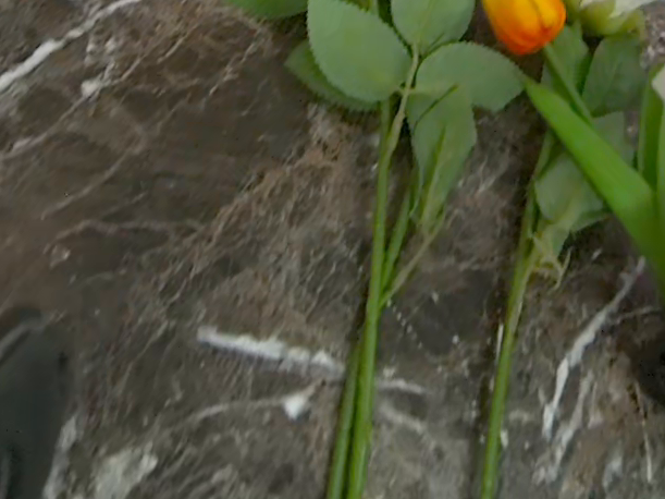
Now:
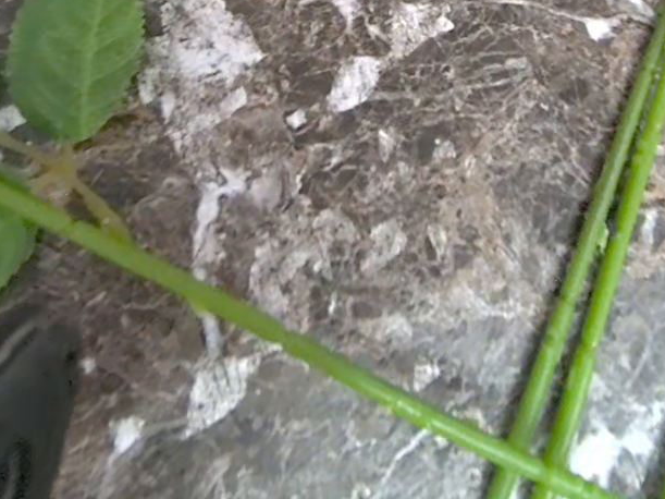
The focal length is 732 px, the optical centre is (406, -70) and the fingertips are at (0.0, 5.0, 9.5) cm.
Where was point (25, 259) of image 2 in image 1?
out of view
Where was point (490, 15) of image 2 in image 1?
[192, 435]
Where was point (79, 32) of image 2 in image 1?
out of view
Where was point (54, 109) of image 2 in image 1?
out of view
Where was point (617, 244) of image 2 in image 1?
out of view
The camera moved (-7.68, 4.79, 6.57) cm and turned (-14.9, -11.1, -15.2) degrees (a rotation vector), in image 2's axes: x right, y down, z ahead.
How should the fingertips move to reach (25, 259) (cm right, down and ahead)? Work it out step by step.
In image 1: out of view, so can't triangulate
Estimated depth ≈ 17.5 cm
Right of the camera ≈ -9.1 cm
Down from the camera ≈ 7.4 cm
Offset = (right, down, depth) - fingertips = (-9.1, 7.4, 17.5) - (0.0, 5.0, 9.5) = (-9.1, 2.4, 8.0) cm
Would closing now pinch that exact spot? no
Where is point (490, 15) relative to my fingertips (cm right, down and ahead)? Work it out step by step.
In image 1: (192, 435)
Lens distortion: small
With the camera's turn undone = (192, 435) rotated by (14.9, 11.1, 15.2) degrees = (273, 136)
Disparity in x = 273 - 490 = -217 px
Pixels from centre = 273 - 406 = -133 px
Depth = (focal length * move right - pixels from centre * move ahead) / disparity = (732 * (-7.68) - (-133) * 6.57) / (-217) = (-5621.76 - (-873.81)) / (-217) = -4747.95 / (-217) = 21.9 cm
Right of the camera = (x - centre x) * depth / focal length = (490 - 406) * 21.9 / 732 = 2.5 cm
Down from the camera = (y - centre y) * depth / focal length = (15 - (-70)) * 21.9 / 732 = 2.5 cm
Offset = (right, down, depth) - fingertips = (2.5, 2.5, 21.9) - (0.0, 5.0, 9.5) = (2.5, -2.5, 12.4) cm
Would closing now pinch that exact spot? no
